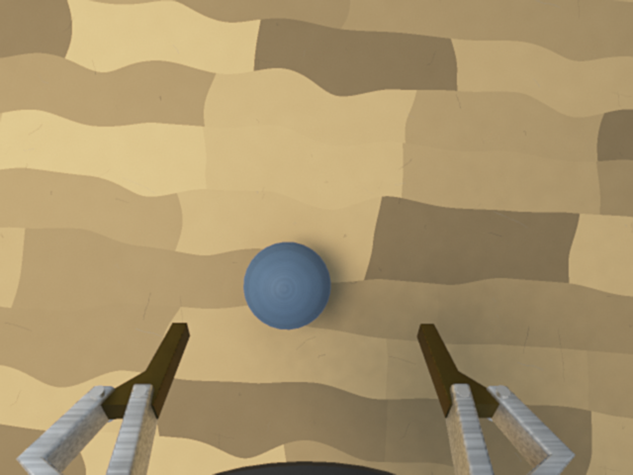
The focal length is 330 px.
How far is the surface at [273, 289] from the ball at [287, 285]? approx. 0.4 inches
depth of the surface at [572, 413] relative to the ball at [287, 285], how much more approx. 2.5 inches
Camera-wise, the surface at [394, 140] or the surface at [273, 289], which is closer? the surface at [273, 289]
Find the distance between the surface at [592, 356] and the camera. approx. 11.5 inches
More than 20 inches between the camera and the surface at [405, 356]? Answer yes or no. no
